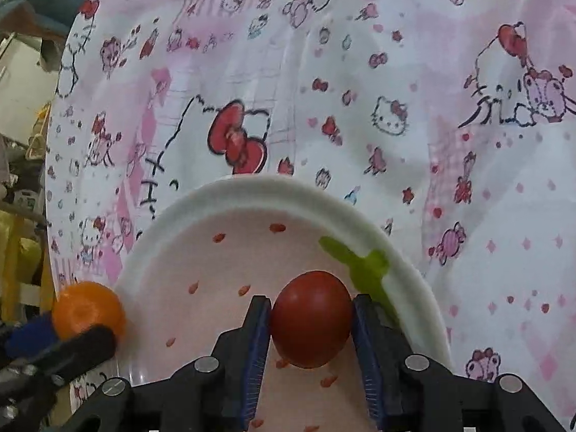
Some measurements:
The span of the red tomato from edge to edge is 0.030 meters.
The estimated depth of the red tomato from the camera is 0.107 meters.
